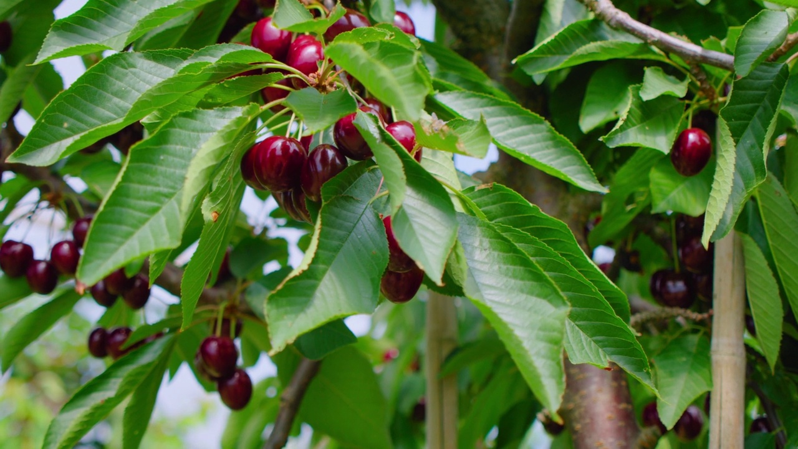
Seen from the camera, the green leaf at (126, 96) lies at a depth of 457 mm.
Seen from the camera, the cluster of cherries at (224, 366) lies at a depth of 678 mm.
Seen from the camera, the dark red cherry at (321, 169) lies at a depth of 451 mm.
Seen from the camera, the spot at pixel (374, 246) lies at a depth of 424 mm.
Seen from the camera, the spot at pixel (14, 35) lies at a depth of 678 mm.
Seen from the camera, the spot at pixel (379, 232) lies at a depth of 429 mm.
